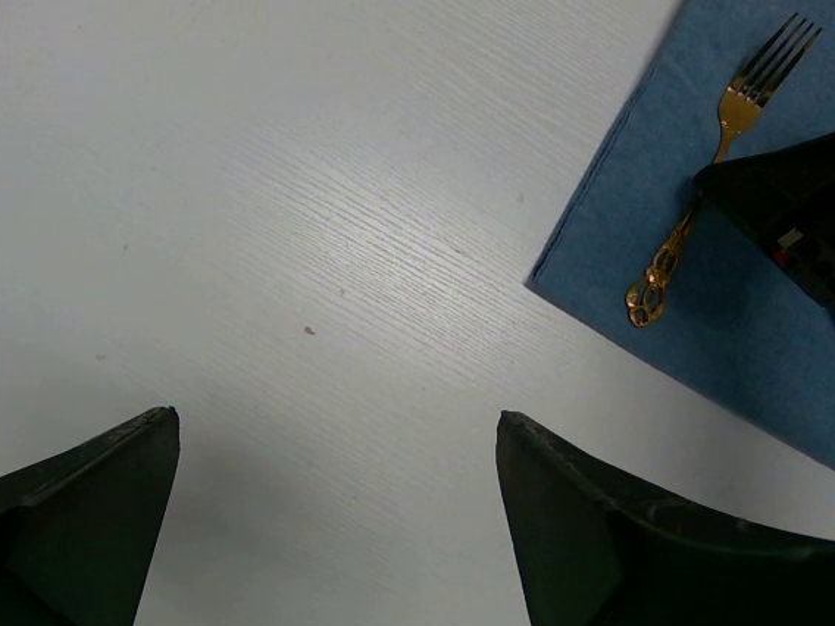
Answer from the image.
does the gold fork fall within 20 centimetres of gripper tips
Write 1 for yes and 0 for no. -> 0
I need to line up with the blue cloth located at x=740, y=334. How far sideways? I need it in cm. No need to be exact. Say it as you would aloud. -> Twenty-five centimetres to the right
